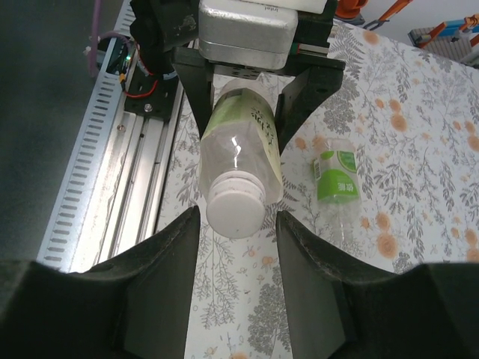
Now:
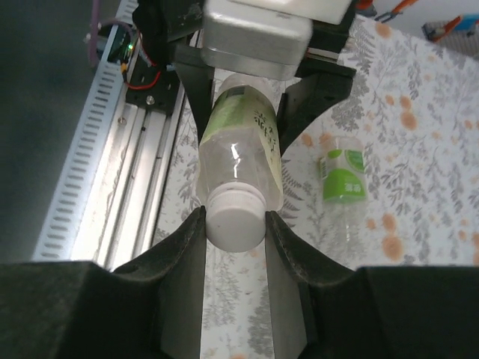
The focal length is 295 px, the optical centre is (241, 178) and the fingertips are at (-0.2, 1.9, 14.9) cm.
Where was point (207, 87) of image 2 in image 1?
[206, 88]
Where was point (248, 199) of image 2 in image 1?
[248, 185]
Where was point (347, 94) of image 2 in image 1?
[339, 86]
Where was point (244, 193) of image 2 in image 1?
[244, 180]
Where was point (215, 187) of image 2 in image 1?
[216, 177]
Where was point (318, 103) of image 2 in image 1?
[312, 97]
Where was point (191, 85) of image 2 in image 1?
[190, 84]
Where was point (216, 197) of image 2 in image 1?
[217, 184]
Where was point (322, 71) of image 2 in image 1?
[312, 65]
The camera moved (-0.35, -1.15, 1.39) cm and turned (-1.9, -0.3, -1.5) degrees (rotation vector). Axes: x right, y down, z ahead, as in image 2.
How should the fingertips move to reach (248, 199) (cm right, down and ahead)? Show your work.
Same point in image 1: (248, 185)
Lens distortion: small
Without the rotation = (248, 185) rotated by (1.9, 0.3, 1.5) degrees = (249, 175)
Parallax in y = 175 - 199 = -24 px
Pixels from centre = 175 - 178 = -3 px
Depth = (focal length * move down - pixels from centre * move ahead) / parallax = (295 * (-1.15) - (-3) * 1.39) / (-24) = (-339.25 - (-4.17)) / (-24) = -335.08 / (-24) = 14.0 cm
Right of the camera = (x - centre x) * depth / focal length = (248 - 241) * 14.0 / 295 = 0.3 cm
Down from the camera = (y - centre y) * depth / focal length = (199 - 178) * 14.0 / 295 = 1.0 cm
Offset = (right, down, depth) - fingertips = (0.3, 1.0, 14.0) - (-0.2, 1.9, 14.9) = (0.5, -0.9, -0.9) cm
Between the fingers? maybe
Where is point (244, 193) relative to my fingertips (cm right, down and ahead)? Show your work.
Same point in image 1: (244, 180)
Lens distortion: small
Without the rotation = (244, 180) rotated by (1.9, 0.3, 1.5) degrees = (246, 170)
Parallax in y = 170 - 193 = -23 px
Pixels from centre = 170 - 178 = -8 px
Depth = (focal length * move down - pixels from centre * move ahead) / parallax = (295 * (-1.15) - (-8) * 1.39) / (-23) = (-339.25 - (-11.12)) / (-23) = -328.13 / (-23) = 14.3 cm
Right of the camera = (x - centre x) * depth / focal length = (244 - 241) * 14.3 / 295 = 0.1 cm
Down from the camera = (y - centre y) * depth / focal length = (193 - 178) * 14.3 / 295 = 0.7 cm
Offset = (right, down, depth) - fingertips = (0.1, 0.7, 14.3) - (-0.2, 1.9, 14.9) = (0.3, -1.2, -0.6) cm
Between the fingers? maybe
